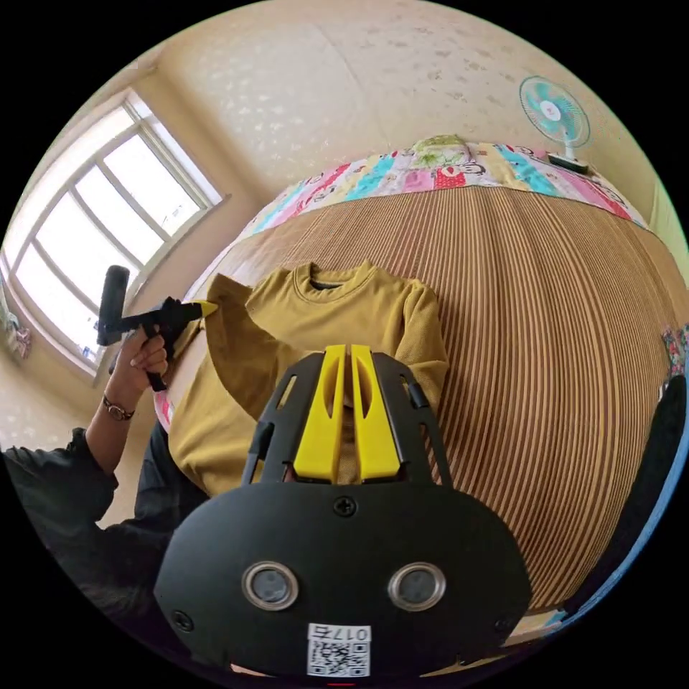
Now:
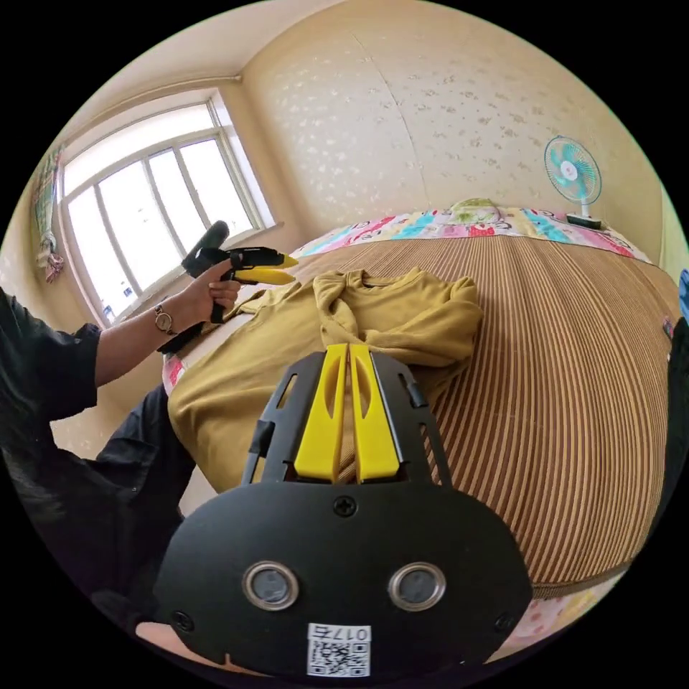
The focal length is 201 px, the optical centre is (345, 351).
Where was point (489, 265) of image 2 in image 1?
[458, 239]
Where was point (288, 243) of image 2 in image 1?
[240, 216]
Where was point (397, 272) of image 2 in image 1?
[351, 258]
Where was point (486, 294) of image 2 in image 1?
[453, 295]
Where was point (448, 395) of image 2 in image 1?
hidden
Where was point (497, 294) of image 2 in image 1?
[466, 294]
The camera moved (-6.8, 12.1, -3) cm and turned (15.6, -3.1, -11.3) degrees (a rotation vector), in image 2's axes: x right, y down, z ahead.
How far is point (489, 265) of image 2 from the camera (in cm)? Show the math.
Match in image 1: (458, 239)
Lens distortion: too large to triangulate
Depth by eye ≈ 36.4 cm
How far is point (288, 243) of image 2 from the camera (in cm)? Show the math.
Match in image 1: (240, 216)
Lens distortion: too large to triangulate
Depth by eye ≈ 181.9 cm
